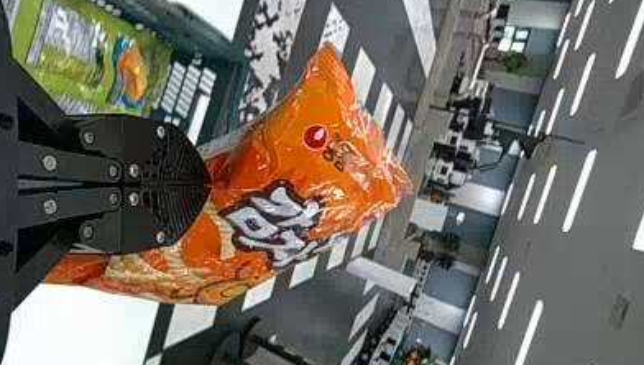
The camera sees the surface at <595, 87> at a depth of 6.30 m.
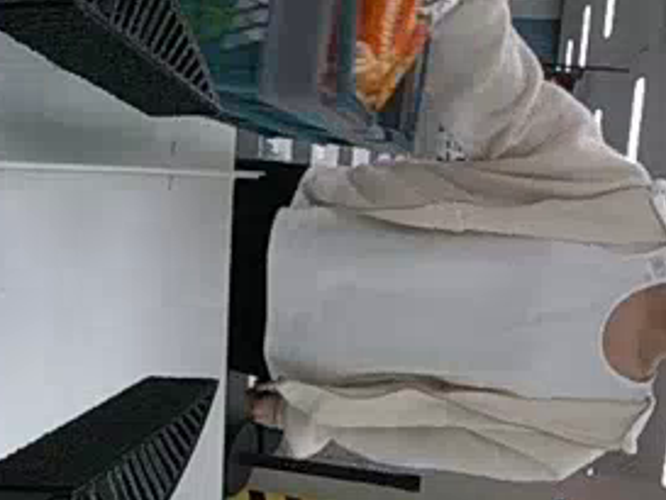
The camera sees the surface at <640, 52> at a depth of 5.67 m.
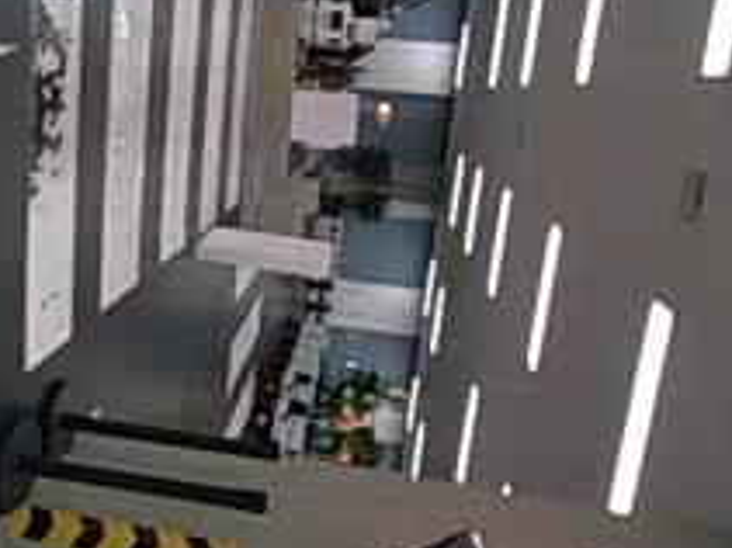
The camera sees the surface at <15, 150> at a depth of 2.18 m.
